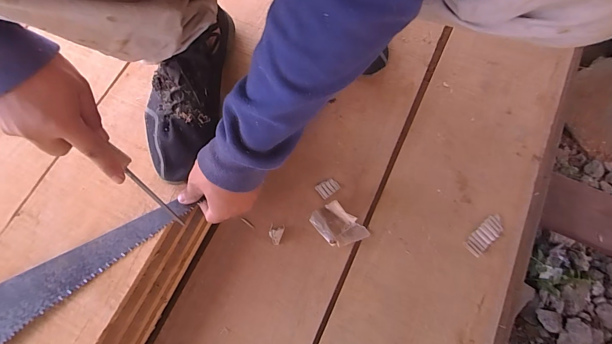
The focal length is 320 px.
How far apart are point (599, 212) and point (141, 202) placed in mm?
673

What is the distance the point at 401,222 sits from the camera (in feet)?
1.438

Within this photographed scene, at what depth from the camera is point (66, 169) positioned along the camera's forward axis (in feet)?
1.391

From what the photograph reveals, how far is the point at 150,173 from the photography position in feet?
1.370

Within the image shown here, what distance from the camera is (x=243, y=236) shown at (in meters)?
0.443

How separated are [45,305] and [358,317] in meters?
0.371

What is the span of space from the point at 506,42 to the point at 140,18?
559mm

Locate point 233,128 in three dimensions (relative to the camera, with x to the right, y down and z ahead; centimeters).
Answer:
(-7.0, -4.1, 30.2)

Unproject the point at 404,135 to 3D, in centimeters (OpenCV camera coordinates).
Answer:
(15.1, -5.6, 48.5)

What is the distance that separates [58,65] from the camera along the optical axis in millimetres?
290

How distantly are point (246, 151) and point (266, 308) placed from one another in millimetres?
221

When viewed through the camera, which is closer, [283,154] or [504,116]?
[283,154]

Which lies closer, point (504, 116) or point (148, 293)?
point (148, 293)

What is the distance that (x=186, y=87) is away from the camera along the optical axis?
15.07 inches

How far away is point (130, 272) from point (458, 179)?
452 mm

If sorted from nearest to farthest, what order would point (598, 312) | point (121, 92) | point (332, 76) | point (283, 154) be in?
point (332, 76) < point (283, 154) < point (121, 92) < point (598, 312)

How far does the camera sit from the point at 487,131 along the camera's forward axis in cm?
47.3

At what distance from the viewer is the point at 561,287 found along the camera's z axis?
1177mm

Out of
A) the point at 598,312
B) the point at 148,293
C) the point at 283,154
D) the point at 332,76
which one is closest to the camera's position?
the point at 332,76

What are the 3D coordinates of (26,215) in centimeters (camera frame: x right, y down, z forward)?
(-35.8, 5.6, 40.3)

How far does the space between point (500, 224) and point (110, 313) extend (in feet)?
1.650

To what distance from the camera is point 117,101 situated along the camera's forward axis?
45.5 centimetres

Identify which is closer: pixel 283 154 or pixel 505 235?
pixel 283 154
